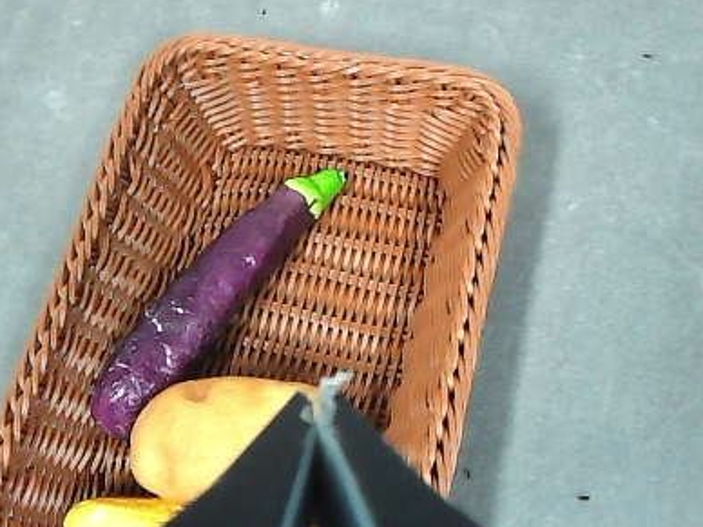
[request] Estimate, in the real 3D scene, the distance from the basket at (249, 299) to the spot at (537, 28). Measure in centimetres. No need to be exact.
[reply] approximately 23cm
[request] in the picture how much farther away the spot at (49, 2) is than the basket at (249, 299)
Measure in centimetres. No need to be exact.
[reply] approximately 10cm
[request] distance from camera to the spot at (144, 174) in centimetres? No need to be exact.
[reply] approximately 40cm
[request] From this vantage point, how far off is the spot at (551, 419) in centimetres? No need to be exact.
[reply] approximately 39cm
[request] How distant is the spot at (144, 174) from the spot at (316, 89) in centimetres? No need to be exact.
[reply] approximately 10cm
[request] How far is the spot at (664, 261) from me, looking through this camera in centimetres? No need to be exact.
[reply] approximately 42cm
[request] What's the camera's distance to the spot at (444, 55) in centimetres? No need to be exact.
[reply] approximately 47cm
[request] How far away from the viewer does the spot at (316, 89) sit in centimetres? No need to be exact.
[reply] approximately 41cm
